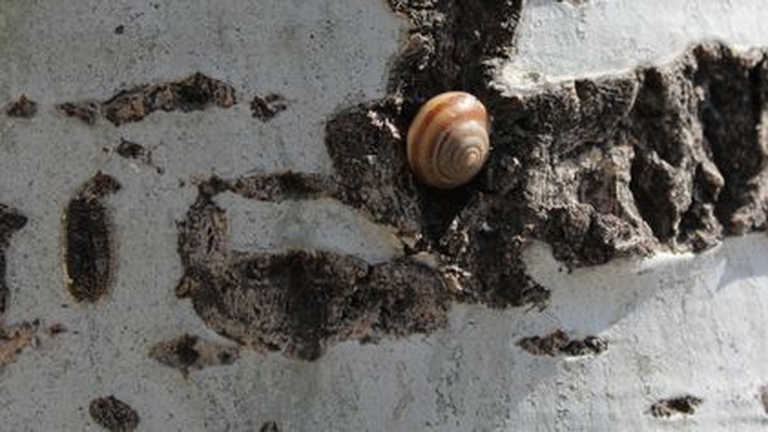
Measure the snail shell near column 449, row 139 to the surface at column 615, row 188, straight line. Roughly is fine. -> Somewhere around 4 cm.
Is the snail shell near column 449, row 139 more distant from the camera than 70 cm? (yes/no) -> No
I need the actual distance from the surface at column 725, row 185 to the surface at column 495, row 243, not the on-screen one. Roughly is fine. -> 5 cm or so.
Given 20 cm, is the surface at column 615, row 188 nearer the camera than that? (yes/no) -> No
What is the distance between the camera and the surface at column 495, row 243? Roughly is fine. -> Somewhere near 34 cm.
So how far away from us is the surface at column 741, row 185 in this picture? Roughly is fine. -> It's roughly 36 cm from the lens.
